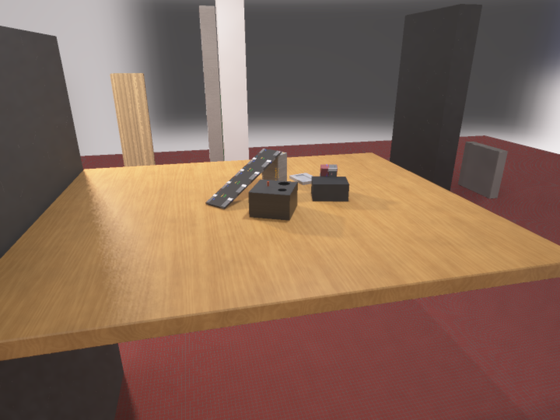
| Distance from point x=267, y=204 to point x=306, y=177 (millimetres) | 302 |
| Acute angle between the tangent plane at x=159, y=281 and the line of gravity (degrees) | 90 |
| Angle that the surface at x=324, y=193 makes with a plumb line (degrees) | 0 |
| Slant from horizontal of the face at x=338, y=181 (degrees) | 2 |
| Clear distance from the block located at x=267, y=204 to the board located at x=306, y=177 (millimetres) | 152 |
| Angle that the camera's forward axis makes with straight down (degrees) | 68 |
